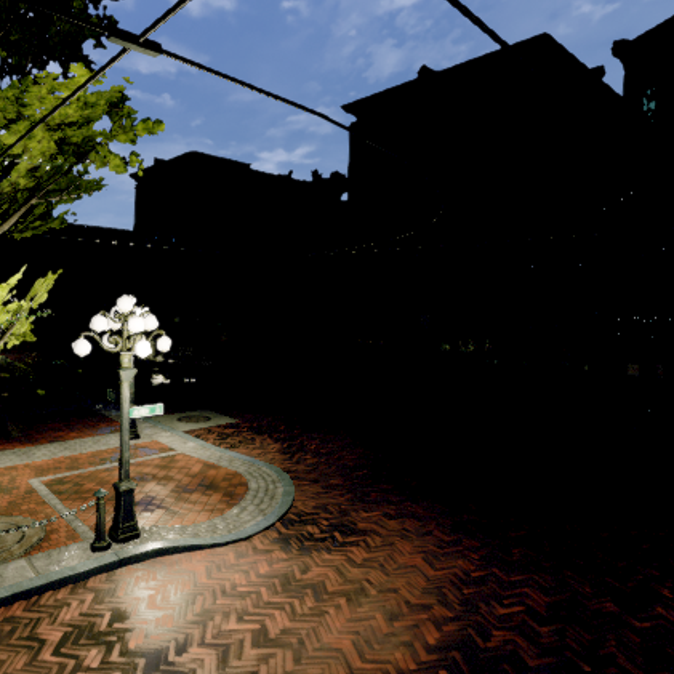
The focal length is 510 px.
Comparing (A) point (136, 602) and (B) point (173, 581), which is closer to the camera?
(A) point (136, 602)

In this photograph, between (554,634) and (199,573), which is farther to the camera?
(199,573)

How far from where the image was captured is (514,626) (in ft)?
20.8

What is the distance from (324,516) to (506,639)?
12.7 feet

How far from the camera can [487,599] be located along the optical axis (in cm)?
689

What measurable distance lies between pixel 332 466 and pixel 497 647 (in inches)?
252

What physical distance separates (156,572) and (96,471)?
4.42 meters

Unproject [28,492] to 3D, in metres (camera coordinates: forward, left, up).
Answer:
(9.39, 5.85, -2.92)

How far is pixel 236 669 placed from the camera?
17.4 feet

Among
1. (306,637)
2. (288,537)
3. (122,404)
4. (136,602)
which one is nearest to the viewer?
(306,637)

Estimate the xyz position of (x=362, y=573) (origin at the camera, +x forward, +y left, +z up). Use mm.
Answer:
(7357, -338, -3361)

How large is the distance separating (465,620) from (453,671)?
3.17ft

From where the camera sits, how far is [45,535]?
7754 millimetres

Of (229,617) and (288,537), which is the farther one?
(288,537)

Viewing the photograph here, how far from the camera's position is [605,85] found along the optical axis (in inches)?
1050

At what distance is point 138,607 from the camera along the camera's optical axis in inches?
246

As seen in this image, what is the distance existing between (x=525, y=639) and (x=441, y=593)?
1.19 meters

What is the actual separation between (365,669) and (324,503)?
176 inches

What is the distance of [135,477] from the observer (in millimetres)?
10339

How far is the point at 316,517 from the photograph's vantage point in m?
9.18

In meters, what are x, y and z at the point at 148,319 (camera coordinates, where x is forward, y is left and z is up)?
(7.69, 2.91, 0.27)

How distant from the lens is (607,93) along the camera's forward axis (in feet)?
89.4

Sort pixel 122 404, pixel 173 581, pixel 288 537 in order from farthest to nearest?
pixel 288 537
pixel 122 404
pixel 173 581
